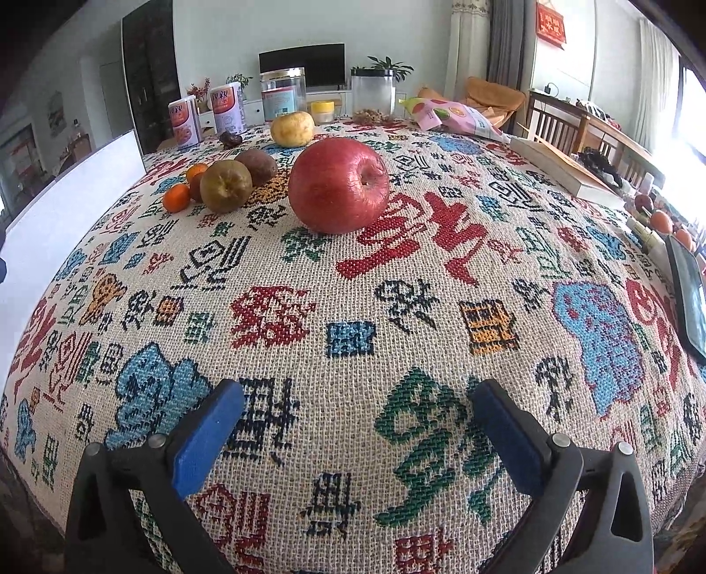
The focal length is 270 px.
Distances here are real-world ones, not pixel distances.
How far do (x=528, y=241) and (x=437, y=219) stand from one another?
80 mm

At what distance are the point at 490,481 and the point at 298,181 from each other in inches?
7.29

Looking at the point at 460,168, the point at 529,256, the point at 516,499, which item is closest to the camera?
the point at 516,499

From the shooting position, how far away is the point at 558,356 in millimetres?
117

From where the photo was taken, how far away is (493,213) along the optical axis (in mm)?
212

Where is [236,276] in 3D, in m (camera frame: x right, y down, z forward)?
(-0.076, -0.017, 0.160)

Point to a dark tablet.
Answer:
(688,300)

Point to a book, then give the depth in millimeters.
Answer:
(569, 170), 273 millimeters

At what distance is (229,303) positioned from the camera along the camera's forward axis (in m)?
0.14

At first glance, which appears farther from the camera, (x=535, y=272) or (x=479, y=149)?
(x=479, y=149)

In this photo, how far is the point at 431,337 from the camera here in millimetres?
130

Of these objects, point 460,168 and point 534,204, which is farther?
point 460,168

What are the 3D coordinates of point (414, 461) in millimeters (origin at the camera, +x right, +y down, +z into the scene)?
(23, 61, 92)

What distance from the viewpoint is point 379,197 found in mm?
167

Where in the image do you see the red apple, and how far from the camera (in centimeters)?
[338, 184], 14.5 centimeters

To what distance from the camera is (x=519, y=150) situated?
1.223 feet

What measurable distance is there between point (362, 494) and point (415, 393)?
1.91 inches

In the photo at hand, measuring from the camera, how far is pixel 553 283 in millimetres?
156

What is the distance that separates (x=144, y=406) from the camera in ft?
0.33

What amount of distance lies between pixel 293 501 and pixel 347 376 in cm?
5.9
